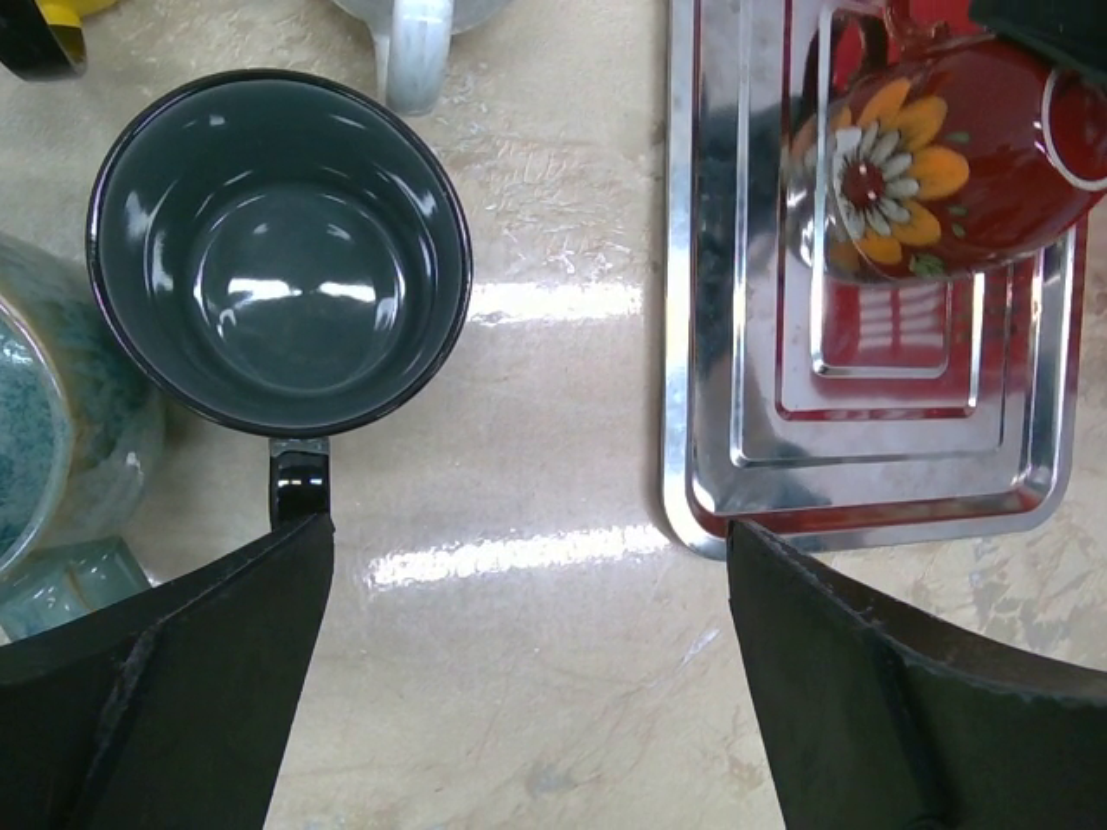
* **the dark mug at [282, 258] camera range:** 24 centimeters
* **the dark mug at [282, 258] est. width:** 9 centimeters
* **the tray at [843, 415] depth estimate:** 33 centimeters
